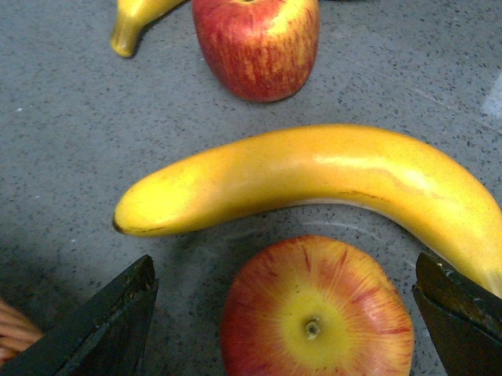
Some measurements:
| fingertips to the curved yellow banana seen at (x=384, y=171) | 69mm |
